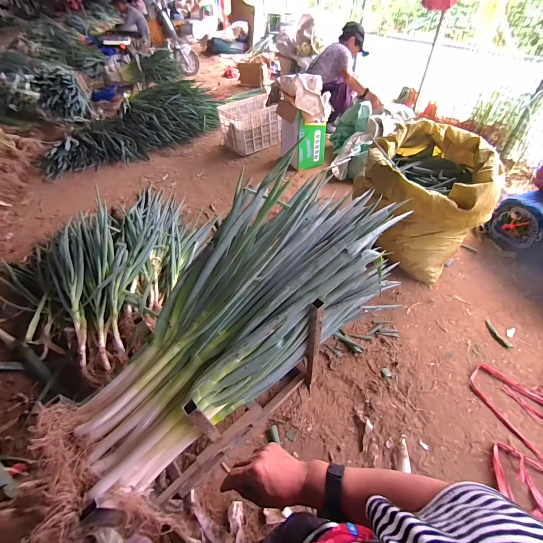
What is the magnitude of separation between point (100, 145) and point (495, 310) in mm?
2811

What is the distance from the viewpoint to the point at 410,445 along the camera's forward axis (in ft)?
2.744

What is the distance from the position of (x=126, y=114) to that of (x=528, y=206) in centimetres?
275.7

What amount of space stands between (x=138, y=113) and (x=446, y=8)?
2415 mm

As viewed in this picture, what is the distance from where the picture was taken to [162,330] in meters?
0.712

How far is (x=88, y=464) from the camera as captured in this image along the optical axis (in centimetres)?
59.2

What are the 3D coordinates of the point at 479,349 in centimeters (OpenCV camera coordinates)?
(77.2, 29.1, 101.8)

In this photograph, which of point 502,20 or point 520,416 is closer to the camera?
point 520,416

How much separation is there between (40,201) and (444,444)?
8.469ft

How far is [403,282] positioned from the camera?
1269 millimetres

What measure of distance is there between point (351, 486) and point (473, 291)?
1170 mm

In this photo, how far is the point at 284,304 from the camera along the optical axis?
0.648 m

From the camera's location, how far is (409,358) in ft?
3.354

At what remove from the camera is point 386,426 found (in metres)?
0.876

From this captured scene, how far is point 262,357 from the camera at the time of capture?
630 mm

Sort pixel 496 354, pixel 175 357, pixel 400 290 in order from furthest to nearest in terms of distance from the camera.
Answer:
pixel 400 290 → pixel 496 354 → pixel 175 357

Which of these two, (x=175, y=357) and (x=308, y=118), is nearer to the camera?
(x=175, y=357)

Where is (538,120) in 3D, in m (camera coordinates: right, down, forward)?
(1.653, -0.933, 1.699)

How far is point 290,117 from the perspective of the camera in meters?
1.807

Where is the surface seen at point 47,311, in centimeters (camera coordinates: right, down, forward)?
(-99.3, 17.7, 121.8)

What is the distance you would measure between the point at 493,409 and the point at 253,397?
775 millimetres

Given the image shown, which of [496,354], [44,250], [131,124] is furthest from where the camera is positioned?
[131,124]

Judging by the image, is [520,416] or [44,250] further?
[44,250]
